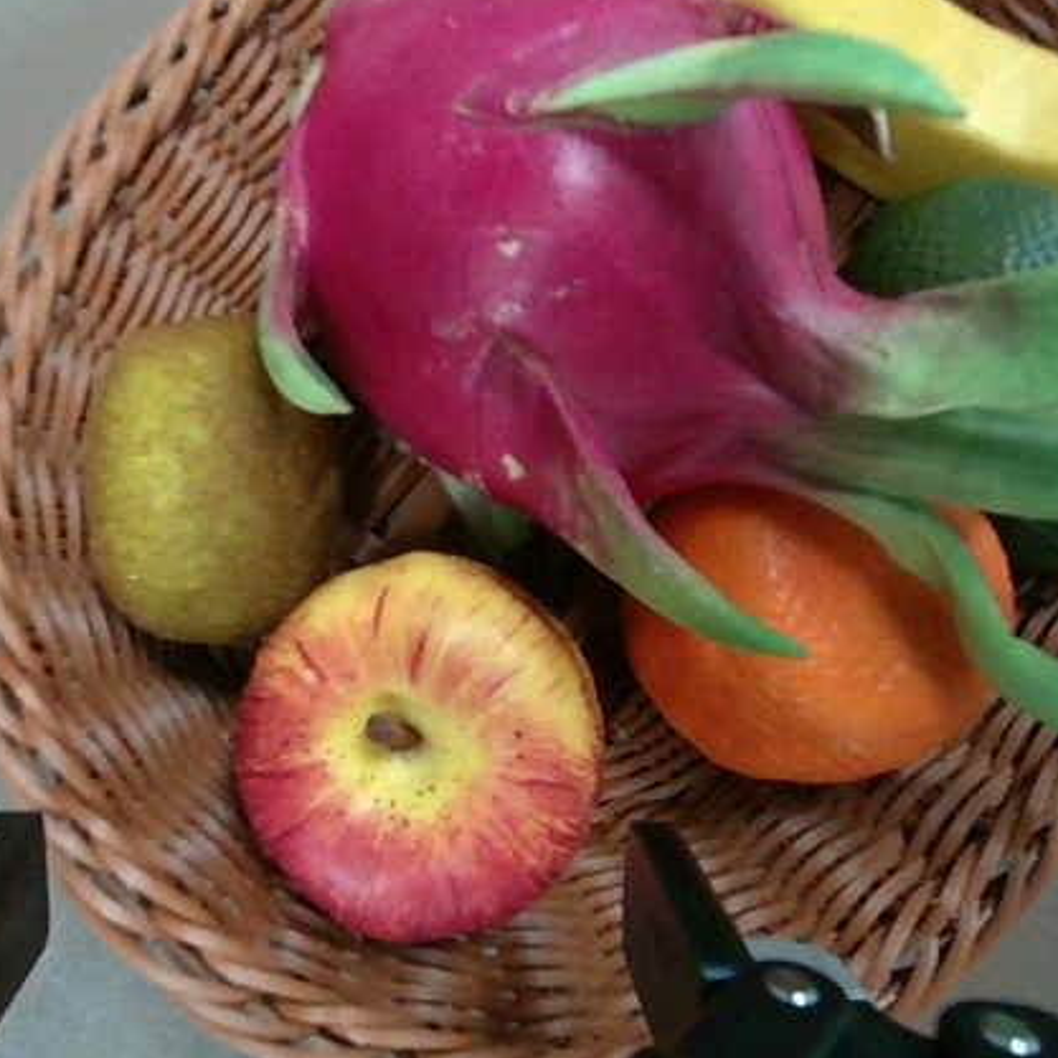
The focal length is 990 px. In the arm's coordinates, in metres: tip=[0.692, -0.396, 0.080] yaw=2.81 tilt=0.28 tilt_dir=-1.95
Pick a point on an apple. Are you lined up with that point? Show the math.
Apple: at (422, 724)
Going straight down, the gripper lands at: (339, 869)
Gap right in the image ≈ 0.015 m
Gap up in the image ≈ 0.025 m
Image right, in the arm's axes = (cos(yaw), sin(yaw)) = (cos(2.81), sin(2.81)) = (-0.946, 0.326)
Image up, in the arm's axes = (-sin(yaw), cos(yaw)) = (-0.326, -0.946)
Move = gap right * image right + gap up * image up = 0.015 * (-0.946, 0.326) + 0.025 * (-0.326, -0.946) = (-0.022, -0.019) m
Goal = tip + move = (0.692, -0.396) + (-0.022, -0.019) = (0.670, -0.415) m
Distance to move = sqrt((-0.022)^2 + (-0.019)^2) = 0.029 m
Lined up (within 0.02 m)? 0.029 >= 0.02, so no
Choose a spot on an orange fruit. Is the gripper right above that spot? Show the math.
Orange fruit: at (884, 691)
Going straight down, the gripper lands at: (339, 869)
Gap right in the image ≈ 0.097 m
Gap up in the image ≈ 0.029 m
Image right, in the arm's axes = (cos(yaw), sin(yaw)) = (cos(2.81), sin(2.81)) = (-0.946, 0.326)
Image up, in the arm's axes = (-sin(yaw), cos(yaw)) = (-0.326, -0.946)
Move = gap right * image right + gap up * image up = 0.097 * (-0.946, 0.326) + 0.029 * (-0.326, -0.946) = (-0.101, 0.004) m
Goal = tip + move = (0.692, -0.396) + (-0.101, 0.004) = (0.591, -0.392) m
Distance to move = sqrt((-0.101)^2 + 0.004^2) = 0.101 m
Lined up (within 0.02 m)? 0.101 >= 0.02, so no
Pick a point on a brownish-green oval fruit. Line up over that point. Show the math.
Brownish-green oval fruit: at (214, 480)
Going straight down, the gripper lands at: (339, 869)
Gap right in the image ≈ -0.023 m
Gap up in the image ≈ 0.070 m
Image right, in the arm's axes = (cos(yaw), sin(yaw)) = (cos(2.81), sin(2.81)) = (-0.946, 0.326)
Image up, in the arm's axes = (-sin(yaw), cos(yaw)) = (-0.326, -0.946)
Move = gap right * image right + gap up * image up = -0.023 * (-0.946, 0.326) + 0.070 * (-0.326, -0.946) = (-0.001, -0.074) m
Goal = tip + move = (0.692, -0.396) + (-0.001, -0.074) = (0.691, -0.470) m
Distance to move = sqrt((-0.001)^2 + (-0.074)^2) = 0.074 m
Lined up before the move (within 0.02 m)? 0.074 >= 0.02, so no
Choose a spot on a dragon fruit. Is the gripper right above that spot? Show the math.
Dragon fruit: at (551, 252)
Going straight down, the gripper lands at: (339, 869)
Gap right in the image ≈ 0.036 m
Gap up in the image ≈ 0.098 m
Image right, in the arm's axes = (cos(yaw), sin(yaw)) = (cos(2.81), sin(2.81)) = (-0.946, 0.326)
Image up, in the arm's axes = (-sin(yaw), cos(yaw)) = (-0.326, -0.946)
Move = gap right * image right + gap up * image up = 0.036 * (-0.946, 0.326) + 0.098 * (-0.326, -0.946) = (-0.066, -0.081) m
Goal = tip + move = (0.692, -0.396) + (-0.066, -0.081) = (0.626, -0.477) m
Distance to move = sqrt((-0.066)^2 + (-0.081)^2) = 0.104 m
Lined up (within 0.02 m)? 0.104 >= 0.02, so no
